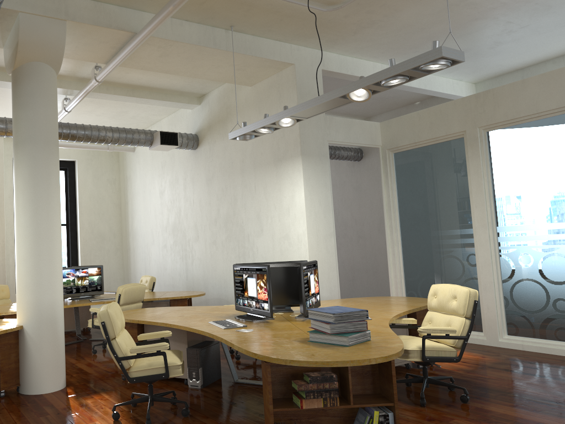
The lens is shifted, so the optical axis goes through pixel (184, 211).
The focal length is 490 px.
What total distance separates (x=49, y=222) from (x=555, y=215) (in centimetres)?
605

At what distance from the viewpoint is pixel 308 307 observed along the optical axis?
4799 millimetres

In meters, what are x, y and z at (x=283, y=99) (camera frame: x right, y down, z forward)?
(1.50, -1.72, 7.46)

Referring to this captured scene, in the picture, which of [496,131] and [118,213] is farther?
[118,213]

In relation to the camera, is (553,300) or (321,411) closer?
(321,411)

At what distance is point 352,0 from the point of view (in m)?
5.94

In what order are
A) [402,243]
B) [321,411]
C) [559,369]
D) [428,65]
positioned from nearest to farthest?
[321,411]
[428,65]
[559,369]
[402,243]

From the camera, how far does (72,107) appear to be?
8.40 metres

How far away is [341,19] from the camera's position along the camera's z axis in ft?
21.4

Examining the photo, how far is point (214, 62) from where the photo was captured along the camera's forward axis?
23.0 ft

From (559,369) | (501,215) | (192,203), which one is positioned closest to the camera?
(559,369)

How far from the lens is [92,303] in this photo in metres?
7.60

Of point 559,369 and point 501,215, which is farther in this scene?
point 501,215

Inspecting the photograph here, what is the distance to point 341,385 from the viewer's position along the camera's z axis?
347cm

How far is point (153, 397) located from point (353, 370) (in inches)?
72.2

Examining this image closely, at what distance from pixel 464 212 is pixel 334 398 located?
485cm

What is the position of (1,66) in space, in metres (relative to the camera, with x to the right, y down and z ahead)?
(-2.82, -2.24, 7.53)

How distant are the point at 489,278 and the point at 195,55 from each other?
4.97 metres

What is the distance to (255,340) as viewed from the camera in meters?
3.83

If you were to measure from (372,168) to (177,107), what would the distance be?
16.9ft

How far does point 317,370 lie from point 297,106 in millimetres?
2869

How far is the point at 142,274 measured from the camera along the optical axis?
11.9 m

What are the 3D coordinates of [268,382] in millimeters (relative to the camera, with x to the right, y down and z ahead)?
(562, 1147, 3286)
